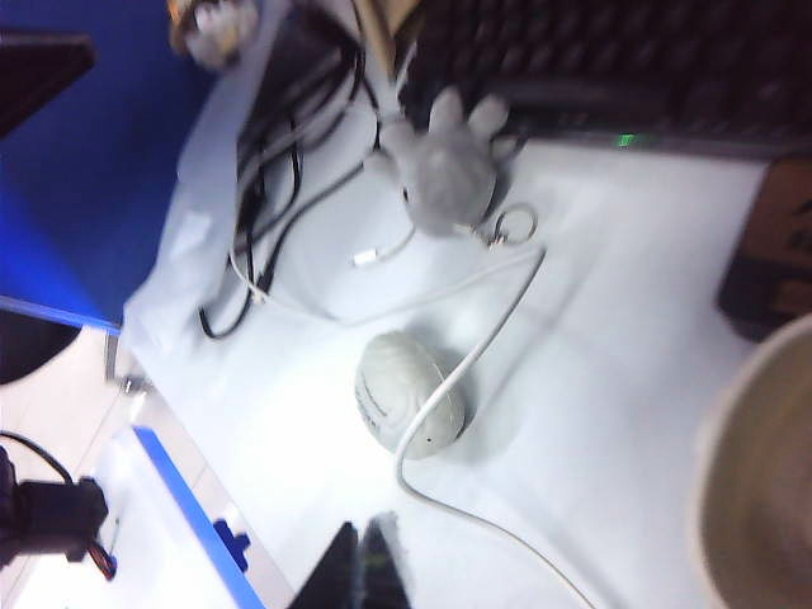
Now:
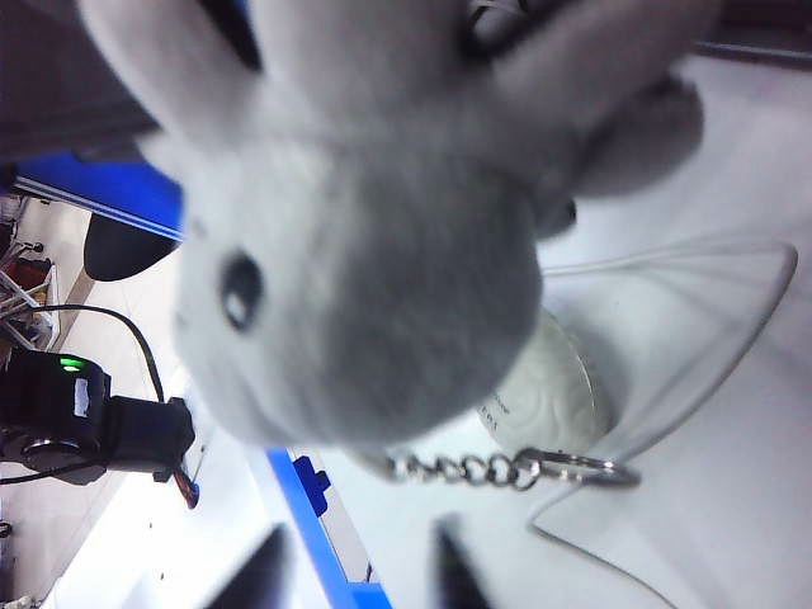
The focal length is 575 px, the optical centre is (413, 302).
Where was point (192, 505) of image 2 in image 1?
[110, 578]
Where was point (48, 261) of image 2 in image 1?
out of view
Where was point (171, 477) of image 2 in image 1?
[86, 555]
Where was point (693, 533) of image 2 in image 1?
[533, 487]
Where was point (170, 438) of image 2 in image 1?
[83, 515]
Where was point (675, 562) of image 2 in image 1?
[524, 513]
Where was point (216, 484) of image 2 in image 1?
[133, 553]
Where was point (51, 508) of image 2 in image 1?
out of view
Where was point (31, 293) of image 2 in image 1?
out of view
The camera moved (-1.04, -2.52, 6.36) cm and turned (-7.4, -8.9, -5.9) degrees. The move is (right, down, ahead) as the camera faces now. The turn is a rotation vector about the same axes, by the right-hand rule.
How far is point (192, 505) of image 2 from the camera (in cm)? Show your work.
Match in image 1: (110, 578)
Lens distortion: small
Without the rotation = (110, 578) rotated by (7.4, 8.9, 5.9) degrees = (207, 453)
Shift in y = 453 − 505 = -52 px
Pixels from centre = 453 − 302 = 151 px
Depth = (focal length × move down − pixels from centre × move ahead) ÷ shift = (575 × (-2.52) − 151 × 6.36) ÷ (-52) = (-1449 − 960.36) ÷ (-52) = -2409.36 ÷ (-52) = 46.3 cm
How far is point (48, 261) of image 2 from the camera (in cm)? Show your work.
Match in image 1: out of view, so can't triangulate
Depth by eye ≈ 380.7 cm
